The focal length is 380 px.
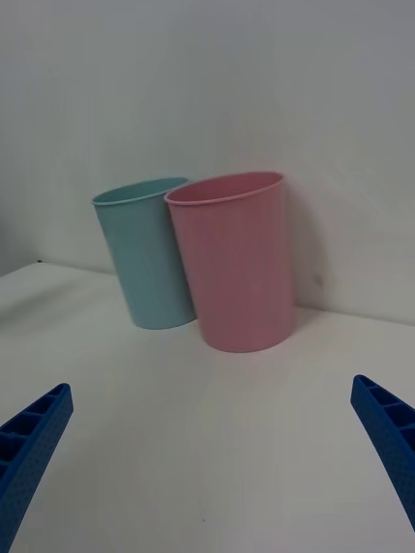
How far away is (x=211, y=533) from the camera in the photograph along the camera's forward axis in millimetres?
312

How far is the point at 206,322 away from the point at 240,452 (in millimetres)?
206

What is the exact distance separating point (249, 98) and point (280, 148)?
0.271 feet

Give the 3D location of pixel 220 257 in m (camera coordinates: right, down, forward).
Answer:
(0.016, -0.023, 0.475)

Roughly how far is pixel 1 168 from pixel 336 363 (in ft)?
3.219

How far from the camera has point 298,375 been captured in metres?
0.472

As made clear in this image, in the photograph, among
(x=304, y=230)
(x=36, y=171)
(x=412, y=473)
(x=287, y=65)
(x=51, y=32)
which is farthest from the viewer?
(x=36, y=171)

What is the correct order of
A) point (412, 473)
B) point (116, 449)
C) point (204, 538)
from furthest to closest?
point (116, 449), point (204, 538), point (412, 473)

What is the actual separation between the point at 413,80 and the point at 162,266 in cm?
39.9

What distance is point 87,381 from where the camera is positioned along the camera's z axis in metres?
0.539

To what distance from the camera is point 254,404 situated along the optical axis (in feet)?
1.443

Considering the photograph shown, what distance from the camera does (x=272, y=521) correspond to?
12.21 inches

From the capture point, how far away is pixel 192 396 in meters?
0.472

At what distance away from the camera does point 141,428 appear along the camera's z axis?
43.5cm

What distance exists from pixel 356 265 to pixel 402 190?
0.123 m

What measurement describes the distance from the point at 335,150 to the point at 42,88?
0.633 meters

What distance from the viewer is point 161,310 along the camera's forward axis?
2.065ft

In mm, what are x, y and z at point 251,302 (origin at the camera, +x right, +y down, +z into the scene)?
(57, 34, 503)

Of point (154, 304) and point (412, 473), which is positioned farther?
point (154, 304)

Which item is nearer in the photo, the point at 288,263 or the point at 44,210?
the point at 288,263

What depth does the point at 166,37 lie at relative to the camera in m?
0.570

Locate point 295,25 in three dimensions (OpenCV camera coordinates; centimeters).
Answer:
(10.6, -30.4, 46.0)

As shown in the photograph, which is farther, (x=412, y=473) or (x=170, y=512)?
(x=170, y=512)
